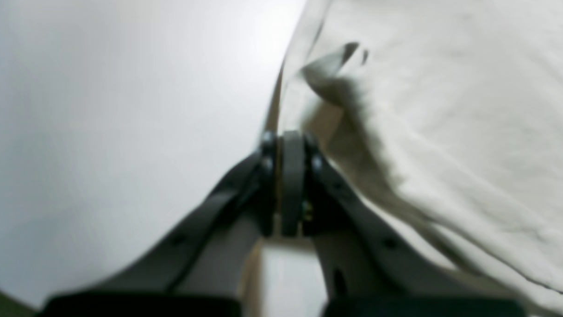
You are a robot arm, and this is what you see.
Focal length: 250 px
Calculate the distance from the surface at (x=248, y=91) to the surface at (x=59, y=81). Approximately 9.9 cm.
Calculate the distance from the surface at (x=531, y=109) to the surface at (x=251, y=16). Approximately 21.6 cm.
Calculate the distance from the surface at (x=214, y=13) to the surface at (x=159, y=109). Approximately 6.4 cm.
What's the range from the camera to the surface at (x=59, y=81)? Approximately 13.3 cm.
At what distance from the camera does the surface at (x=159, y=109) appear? Approximately 14.5 cm.
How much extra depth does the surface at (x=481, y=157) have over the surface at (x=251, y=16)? Approximately 2.6 cm.
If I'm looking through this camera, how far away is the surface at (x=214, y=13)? Approximately 14.7 cm.
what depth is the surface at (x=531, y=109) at Approximately 18.6 cm.
